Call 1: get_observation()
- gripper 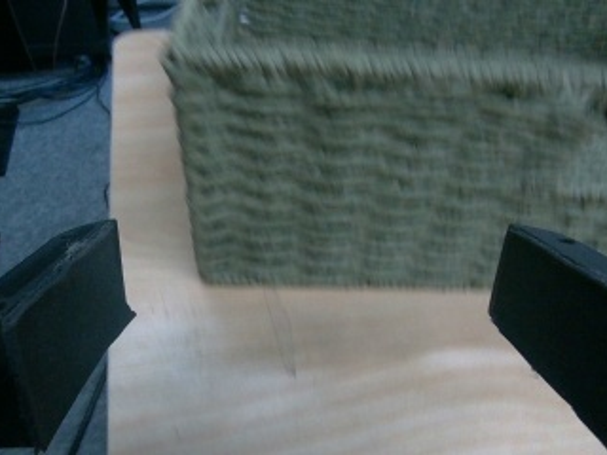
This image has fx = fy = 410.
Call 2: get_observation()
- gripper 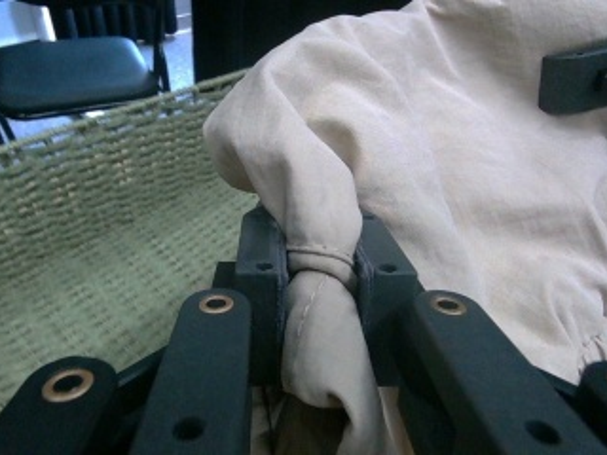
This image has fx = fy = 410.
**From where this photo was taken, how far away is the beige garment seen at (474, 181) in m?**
0.168

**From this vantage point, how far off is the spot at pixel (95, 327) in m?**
0.305

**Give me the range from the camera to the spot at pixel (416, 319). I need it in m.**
0.072

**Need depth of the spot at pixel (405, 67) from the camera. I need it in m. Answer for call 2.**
0.166

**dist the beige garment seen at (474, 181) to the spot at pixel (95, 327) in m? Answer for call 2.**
0.283

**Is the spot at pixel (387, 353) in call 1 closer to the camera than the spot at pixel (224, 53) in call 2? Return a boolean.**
True

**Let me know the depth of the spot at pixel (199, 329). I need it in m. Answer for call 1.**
0.195

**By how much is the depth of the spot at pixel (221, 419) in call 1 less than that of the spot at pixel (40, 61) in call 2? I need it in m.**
0.834

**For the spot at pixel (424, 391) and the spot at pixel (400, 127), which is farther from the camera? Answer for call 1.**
spot at pixel (424, 391)

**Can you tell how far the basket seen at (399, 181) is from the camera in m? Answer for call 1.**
0.168

